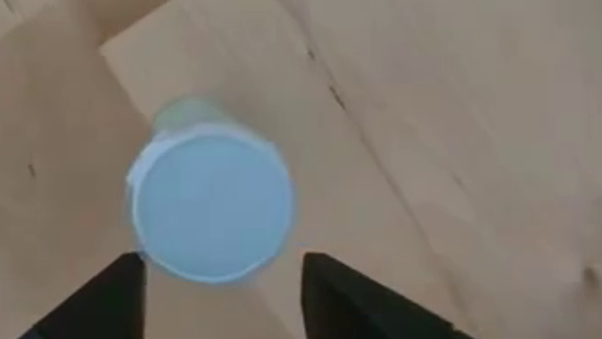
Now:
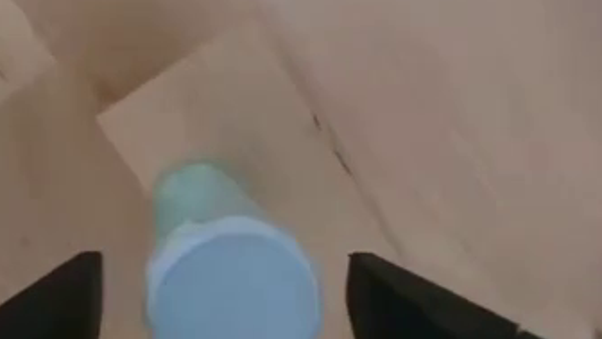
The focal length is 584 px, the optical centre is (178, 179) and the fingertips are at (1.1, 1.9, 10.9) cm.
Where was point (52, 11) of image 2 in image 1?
out of view
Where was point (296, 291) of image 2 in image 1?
[270, 192]
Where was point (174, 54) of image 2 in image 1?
out of view
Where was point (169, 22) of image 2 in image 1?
out of view
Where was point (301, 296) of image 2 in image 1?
[275, 198]
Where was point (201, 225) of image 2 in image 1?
[177, 130]
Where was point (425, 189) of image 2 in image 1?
[419, 124]
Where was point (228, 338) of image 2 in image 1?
[206, 234]
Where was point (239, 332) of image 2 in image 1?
[216, 229]
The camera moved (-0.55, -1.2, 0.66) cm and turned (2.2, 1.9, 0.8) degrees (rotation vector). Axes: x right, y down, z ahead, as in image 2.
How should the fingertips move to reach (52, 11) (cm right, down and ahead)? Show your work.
In image 1: out of view, so can't triangulate
Estimated depth ≈ 13.2 cm
Right of the camera = (x - centre x) · depth / focal length = (52 - 178) · 13.2 / 584 = -2.8 cm
Down from the camera = (y - centre y) · depth / focal length = (11 - 179) · 13.2 / 584 = -3.8 cm
Offset = (right, down, depth) - fingertips = (-2.8, -3.8, 13.2) - (1.1, 1.9, 10.9) = (-3.9, -5.7, 2.3) cm
Would closing now pinch that exact spot? no
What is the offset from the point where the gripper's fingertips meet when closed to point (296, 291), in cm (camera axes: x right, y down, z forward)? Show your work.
In image 1: (270, 192)
Lens distortion: small
With the camera's turn undone = (270, 192) rotated by (-2.2, -1.9, -0.8) degrees = (251, 213)
Disparity in y = 213 - 291 = -78 px
Pixels from centre = 213 - 179 = 34 px
Depth = (focal length · move down - pixels from centre · move ahead) / disparity = (584 · (-1.2) - 34 · 0.66) / (-78) = (-700.8 - 22.44) / (-78) = -723.24 / (-78) = 9.3 cm
Right of the camera = (x - centre x) · depth / focal length = (296 - 178) · 9.3 / 584 = 1.9 cm
Down from the camera = (y - centre y) · depth / focal length = (291 - 179) · 9.3 / 584 = 1.8 cm
Offset = (right, down, depth) - fingertips = (1.9, 1.8, 9.3) - (1.1, 1.9, 10.9) = (0.8, -0.1, -1.6) cm
Would closing now pinch that exact spot? yes
